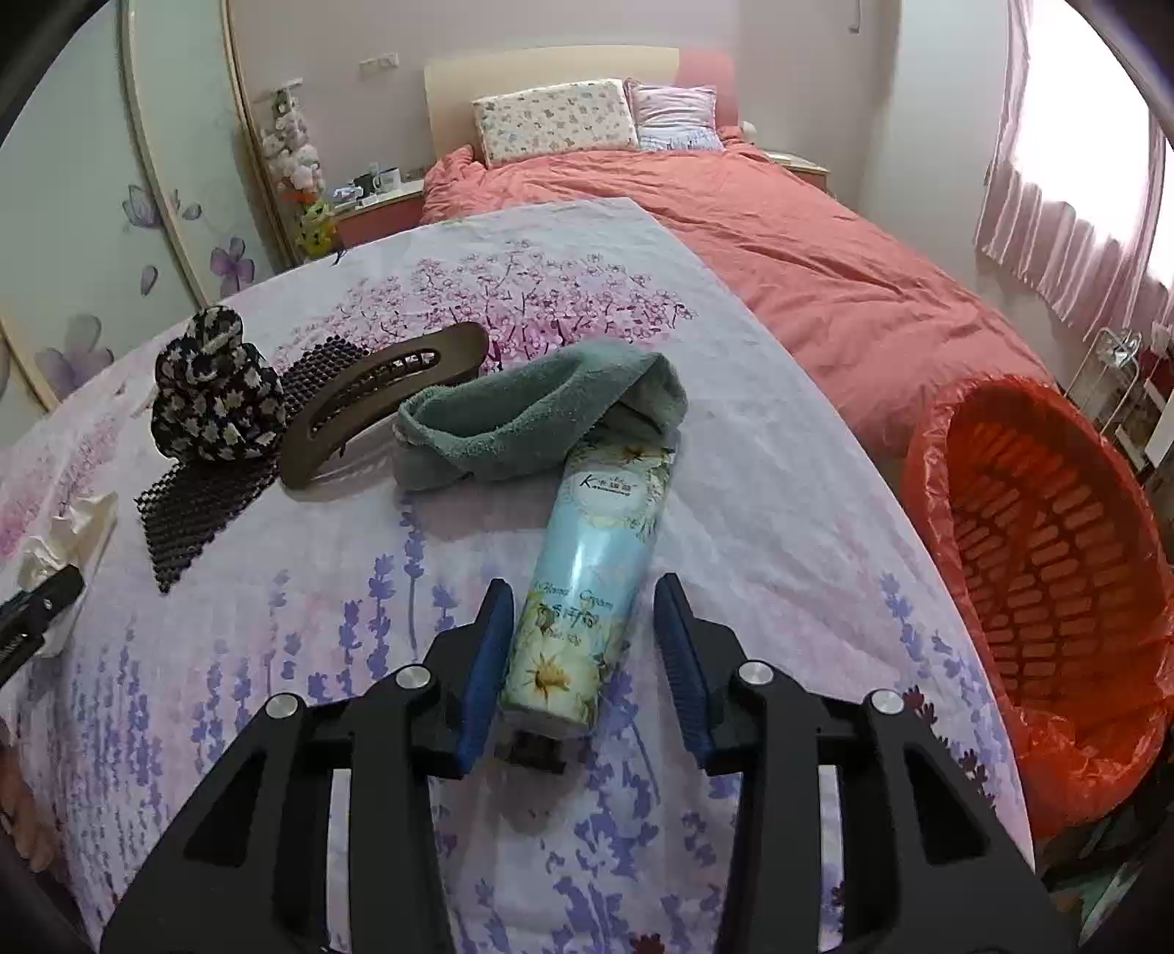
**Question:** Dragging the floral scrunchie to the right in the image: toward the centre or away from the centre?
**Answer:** toward the centre

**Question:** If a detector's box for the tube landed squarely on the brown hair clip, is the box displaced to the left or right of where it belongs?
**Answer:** left

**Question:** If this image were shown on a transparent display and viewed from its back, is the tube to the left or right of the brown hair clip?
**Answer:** left

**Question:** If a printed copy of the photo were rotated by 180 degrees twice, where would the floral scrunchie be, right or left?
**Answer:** left

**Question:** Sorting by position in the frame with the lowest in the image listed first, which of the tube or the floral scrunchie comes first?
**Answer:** the tube

